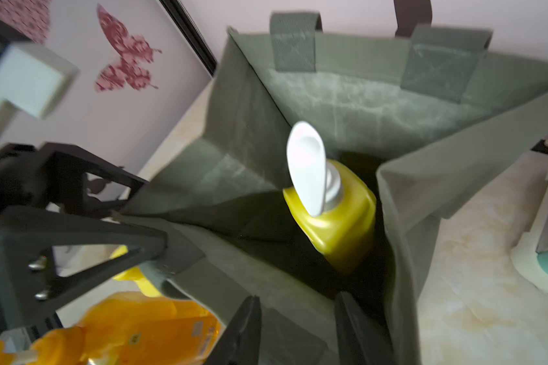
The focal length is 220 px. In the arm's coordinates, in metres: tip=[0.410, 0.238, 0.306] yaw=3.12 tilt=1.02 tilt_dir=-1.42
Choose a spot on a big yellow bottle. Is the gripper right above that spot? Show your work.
Big yellow bottle: at (326, 219)
Spot straight below the gripper: (348, 319)
Gap right in the picture ≈ 0.006 m, ignoring height (the point only appears left of the landing spot because of the viewpoint)
Gap up in the picture ≈ 0.062 m
Picture right, in the arm's axes = (cos(yaw), sin(yaw)) = (cos(3.12), sin(3.12)) = (-1.000, 0.022)
Picture up, in the arm's axes = (-sin(yaw), cos(yaw)) = (-0.022, -1.000)
Move = gap right × picture right + gap up × picture up = 0.006 × (-1.000, 0.022) + 0.062 × (-0.022, -1.000) = (-0.007, -0.062) m
Goal = tip + move = (0.410, 0.238) + (-0.007, -0.062) = (0.403, 0.176) m
Length of the move = √((-0.007)² + (-0.062)²) = 0.062 m
Lined up (within 0.02 m)? 0.062 ≥ 0.02, so no
